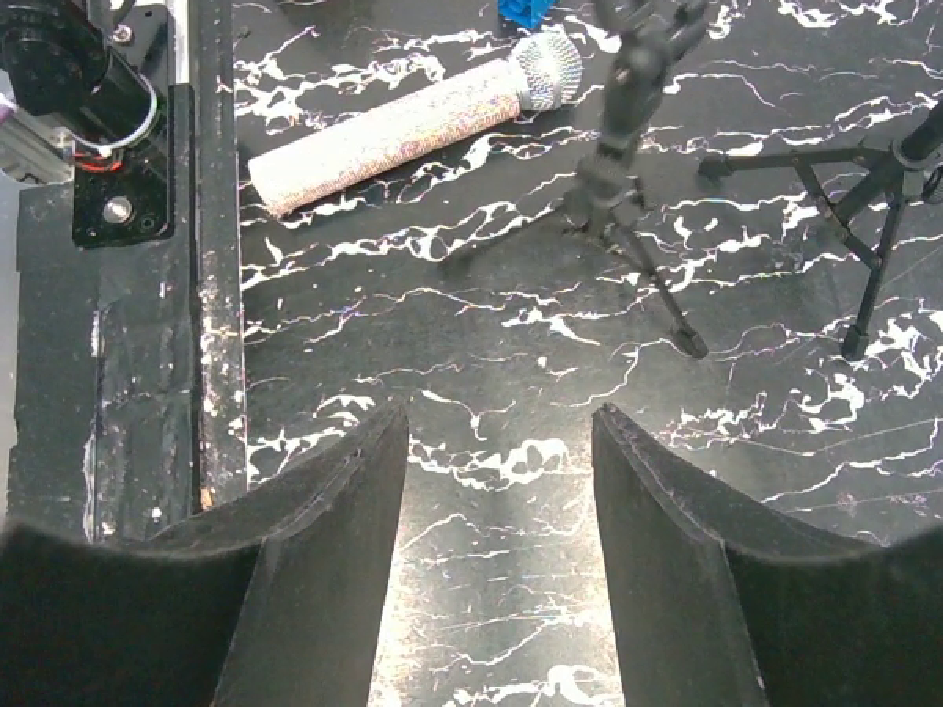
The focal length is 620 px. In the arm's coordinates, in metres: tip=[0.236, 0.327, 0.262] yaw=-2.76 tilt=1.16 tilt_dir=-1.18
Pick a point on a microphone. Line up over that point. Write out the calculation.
Microphone: pixel (536, 77)
Where the gripper would land: (511, 483)
Error right in the picture ≈ 0.019 m
Error up in the picture ≈ 0.253 m
Picture right, in the arm's axes = (cos(yaw), sin(yaw)) = (cos(-2.76), sin(-2.76)) = (-0.928, -0.372)
Picture up, in the arm's axes = (-sin(yaw), cos(yaw)) = (0.372, -0.928)
Move = error right × picture right + error up × picture up = 0.019 × (-0.928, -0.372) + 0.253 × (0.372, -0.928) = (0.076, -0.242) m
Goal = tip + move = (0.236, 0.327) + (0.076, -0.242) = (0.312, 0.085) m
Distance to move = √(0.076² + (-0.242)²) = 0.254 m
Already lined up (within 0.02 m)? 0.254 ≥ 0.02, so no
